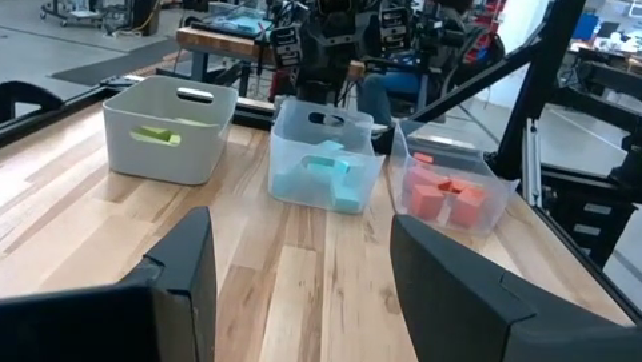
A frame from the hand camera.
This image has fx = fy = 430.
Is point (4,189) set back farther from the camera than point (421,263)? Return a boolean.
True
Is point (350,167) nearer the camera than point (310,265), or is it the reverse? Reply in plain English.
Point (310,265) is the nearer one.
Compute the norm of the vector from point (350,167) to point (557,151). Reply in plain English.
Approximately 3096 millimeters.
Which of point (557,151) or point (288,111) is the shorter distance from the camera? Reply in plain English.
Point (288,111) is closer to the camera.
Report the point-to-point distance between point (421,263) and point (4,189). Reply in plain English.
I'd say 487 millimeters.
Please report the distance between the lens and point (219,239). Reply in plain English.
429 millimeters.
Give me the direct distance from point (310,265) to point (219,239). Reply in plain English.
93 millimeters or so.
